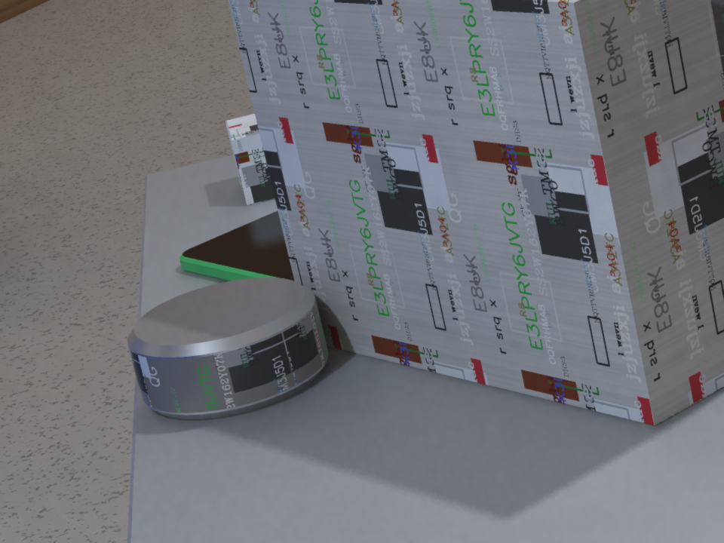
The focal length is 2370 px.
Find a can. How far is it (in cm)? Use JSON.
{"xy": [228, 348], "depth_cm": 100.6}
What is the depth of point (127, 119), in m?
4.344
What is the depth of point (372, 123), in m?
0.983
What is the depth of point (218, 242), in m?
1.236
